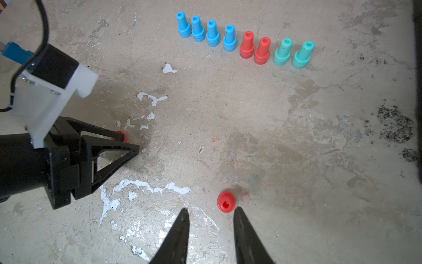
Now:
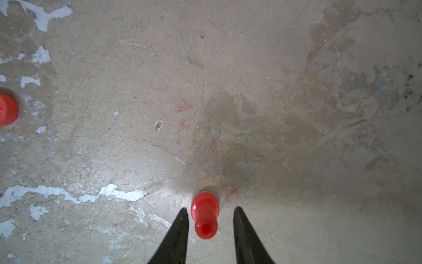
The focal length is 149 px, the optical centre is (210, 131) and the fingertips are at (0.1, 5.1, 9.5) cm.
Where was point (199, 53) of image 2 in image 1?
[224, 112]
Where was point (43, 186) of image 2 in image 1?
[138, 180]
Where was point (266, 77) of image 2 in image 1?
[263, 123]
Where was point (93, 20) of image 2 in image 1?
[175, 100]
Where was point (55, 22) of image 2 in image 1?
[159, 102]
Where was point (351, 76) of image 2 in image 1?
[320, 122]
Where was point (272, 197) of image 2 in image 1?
[274, 201]
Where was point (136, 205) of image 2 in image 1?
[184, 197]
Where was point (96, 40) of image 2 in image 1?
[175, 108]
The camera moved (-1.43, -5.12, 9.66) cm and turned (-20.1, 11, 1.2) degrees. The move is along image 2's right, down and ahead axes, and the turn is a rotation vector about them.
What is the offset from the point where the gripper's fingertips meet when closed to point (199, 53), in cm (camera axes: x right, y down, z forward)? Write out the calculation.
In image 1: (224, 112)
Lens distortion: small
Without the rotation = (224, 112) rotated by (20.1, -11, -1.2) degrees = (194, 54)
Disparity in x = 194 - 199 = -5 px, too small to triangulate
Depth by eye ≈ 13.6 cm
Right of the camera ≈ -1.0 cm
Down from the camera ≈ -6.7 cm
From the fingertips = (right, down, depth) - fingertips = (-1.0, -6.7, 13.6) - (0.1, 5.1, 9.5) = (-1.1, -11.8, 4.1) cm
Between the fingers? no
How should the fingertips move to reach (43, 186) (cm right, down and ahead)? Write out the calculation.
In image 1: (138, 180)
Lens distortion: small
Without the rotation = (138, 180) rotated by (20.1, -11, -1.2) degrees = (105, 130)
Disparity in x = 105 - 43 = 62 px
Pixels from centre = 105 - 210 = -105 px
Depth = (focal length × move right - pixels from centre × move ahead) / disparity = (149 × (-1.43) - (-105) × 9.66) / 62 = (-213.07 - (-1014.3)) / 62 = 801.23 / 62 = 12.9 cm
Right of the camera ≈ -14.6 cm
Down from the camera ≈ 4.5 cm
From the fingertips = (right, down, depth) - fingertips = (-14.6, 4.5, 12.9) - (0.1, 5.1, 9.5) = (-14.7, -0.6, 3.4) cm
Between the fingers? no
